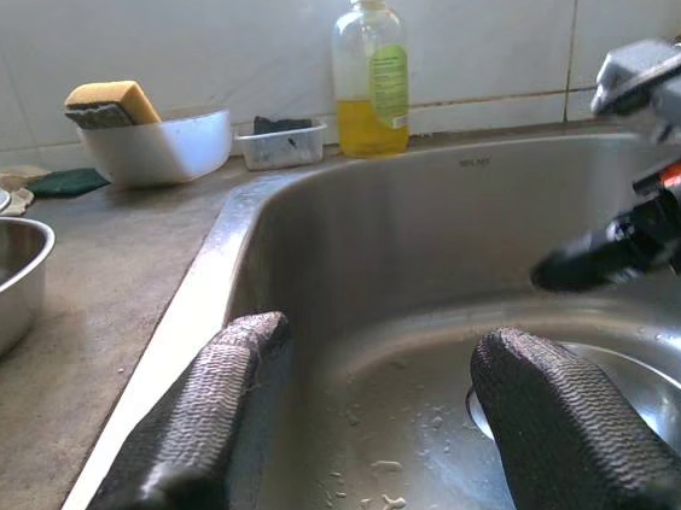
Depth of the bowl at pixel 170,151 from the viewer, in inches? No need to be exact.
16 in
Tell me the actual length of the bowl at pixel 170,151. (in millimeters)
119 mm
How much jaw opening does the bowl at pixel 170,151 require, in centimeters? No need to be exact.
5 cm
